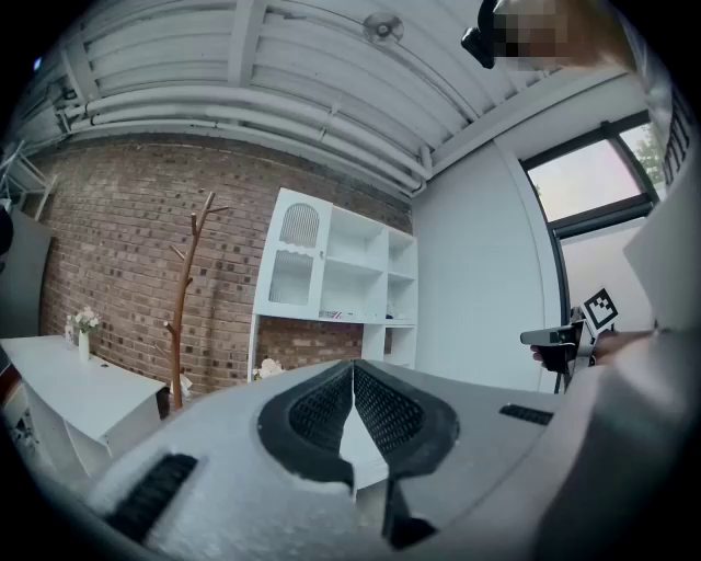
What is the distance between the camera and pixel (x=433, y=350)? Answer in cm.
123

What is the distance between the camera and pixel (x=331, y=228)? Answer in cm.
114

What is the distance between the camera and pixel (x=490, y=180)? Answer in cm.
98

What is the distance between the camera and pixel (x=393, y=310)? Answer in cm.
114

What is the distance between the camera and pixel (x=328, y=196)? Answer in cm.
128

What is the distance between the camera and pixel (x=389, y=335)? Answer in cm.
128

